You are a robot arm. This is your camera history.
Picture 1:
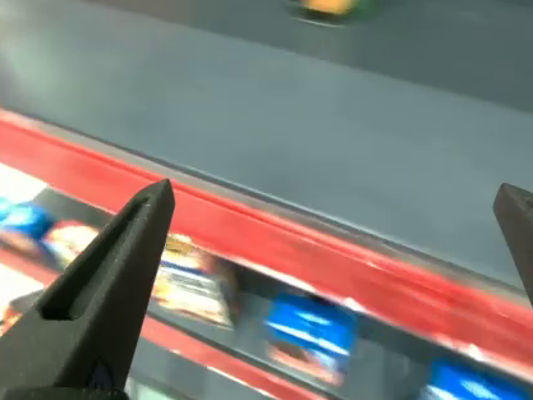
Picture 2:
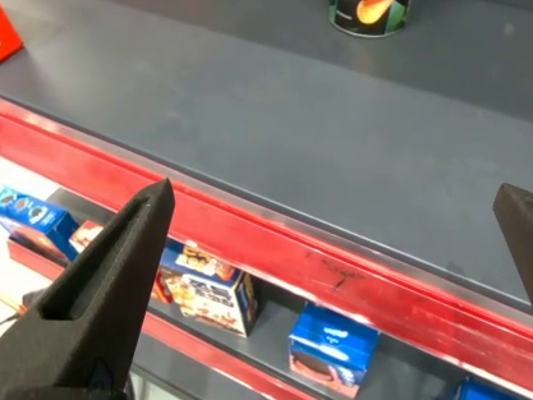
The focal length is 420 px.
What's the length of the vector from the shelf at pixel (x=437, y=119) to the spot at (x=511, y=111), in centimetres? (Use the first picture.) 6.0 cm
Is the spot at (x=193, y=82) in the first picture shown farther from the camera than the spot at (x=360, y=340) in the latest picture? no
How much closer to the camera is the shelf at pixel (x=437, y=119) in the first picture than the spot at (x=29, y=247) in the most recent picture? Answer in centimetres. 42.1 cm
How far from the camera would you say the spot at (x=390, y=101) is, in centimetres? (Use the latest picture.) 31.5 cm
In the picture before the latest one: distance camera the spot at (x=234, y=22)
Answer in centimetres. 39.3 cm
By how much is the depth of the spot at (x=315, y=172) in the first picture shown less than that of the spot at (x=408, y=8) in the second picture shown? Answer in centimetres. 8.2 cm
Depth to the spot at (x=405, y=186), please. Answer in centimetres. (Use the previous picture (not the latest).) 26.7 cm
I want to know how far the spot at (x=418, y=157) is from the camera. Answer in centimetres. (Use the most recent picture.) 27.9 cm
